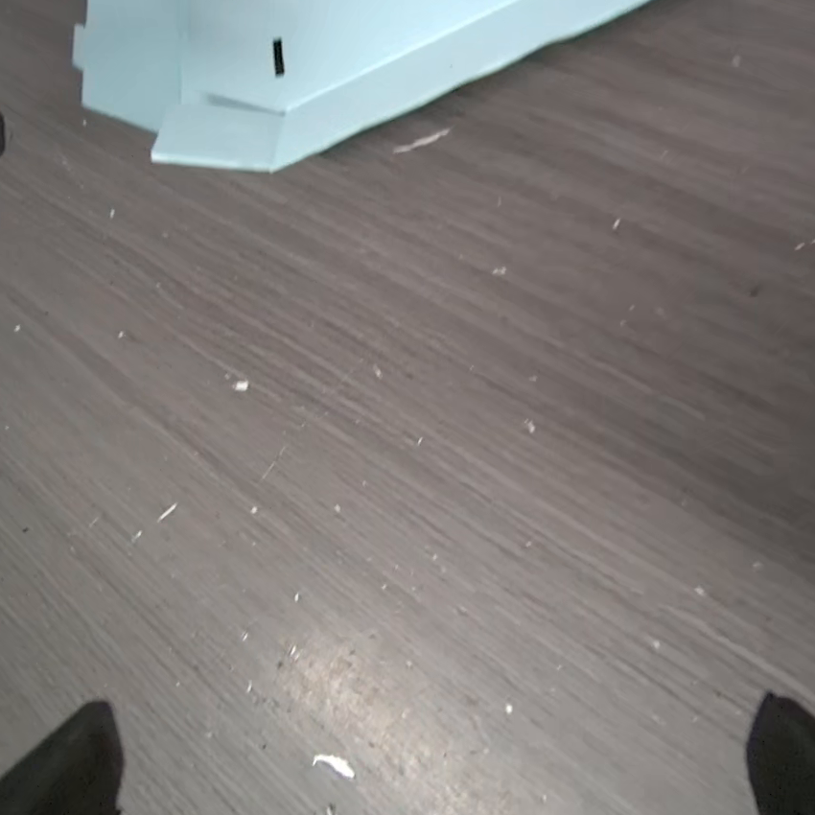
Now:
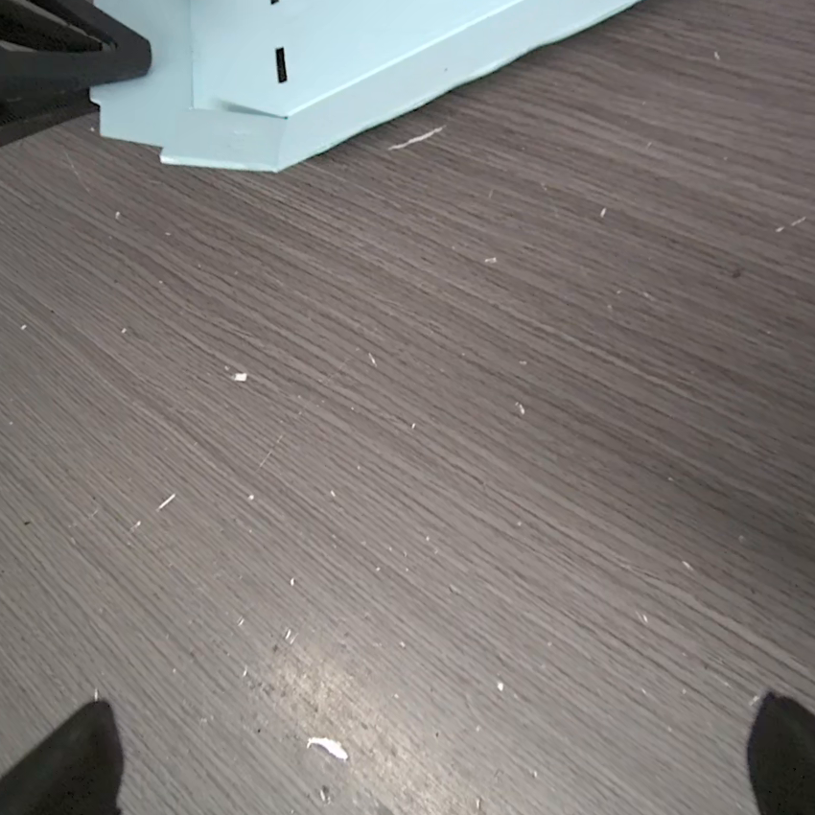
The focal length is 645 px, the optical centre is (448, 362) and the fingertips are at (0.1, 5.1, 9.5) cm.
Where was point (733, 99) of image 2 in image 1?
[754, 107]
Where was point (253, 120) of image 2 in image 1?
[248, 116]
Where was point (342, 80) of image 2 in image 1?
[342, 74]
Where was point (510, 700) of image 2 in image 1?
[519, 722]
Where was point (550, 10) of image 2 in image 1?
[561, 4]
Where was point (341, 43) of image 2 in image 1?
[342, 34]
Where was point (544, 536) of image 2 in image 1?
[553, 558]
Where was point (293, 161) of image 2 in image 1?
[291, 161]
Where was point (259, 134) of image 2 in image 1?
[255, 131]
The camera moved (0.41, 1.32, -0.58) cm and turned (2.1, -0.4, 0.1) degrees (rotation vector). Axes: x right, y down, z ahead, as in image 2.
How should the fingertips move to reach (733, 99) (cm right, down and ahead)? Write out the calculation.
In image 1: (754, 107)
Lens distortion: small
Without the rotation = (754, 107) rotated by (-2.1, 0.4, -0.1) degrees = (755, 133)
Parallax in y = 133 - 99 = 34 px
Pixels from centre = 133 - 362 = -229 px
Depth = (focal length * move down - pixels from centre * move ahead) / parallax = (645 * 1.32 - (-229) * (-0.58)) / 34 = (851.4 - 132.82) / 34 = 718.58 / 34 = 21.1 cm
Right of the camera ~ 9.4 cm
Down from the camera ~ -8.1 cm
Offset = (right, down, depth) - fingertips = (9.4, -8.1, 21.1) - (0.1, 5.1, 9.5) = (9.3, -13.2, 11.6) cm
Is that point where the fingertips would close? no
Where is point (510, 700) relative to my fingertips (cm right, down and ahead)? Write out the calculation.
In image 1: (519, 722)
Lens distortion: small
Without the rotation = (519, 722) rotated by (-2.1, 0.4, -0.1) degrees = (526, 754)
Parallax in y = 754 - 700 = 54 px
Pixels from centre = 754 - 362 = 392 px
Depth = (focal length * move down - pixels from centre * move ahead) / parallax = (645 * 1.32 - 392 * (-0.58)) / 54 = (851.4 - (-227.36)) / 54 = 1078.76 / 54 = 20.0 cm
Right of the camera ~ 1.9 cm
Down from the camera ~ 9.8 cm
Offset = (right, down, depth) - fingertips = (1.9, 9.8, 20.0) - (0.1, 5.1, 9.5) = (1.8, 4.7, 10.5) cm
Is that point where the fingertips would close? no
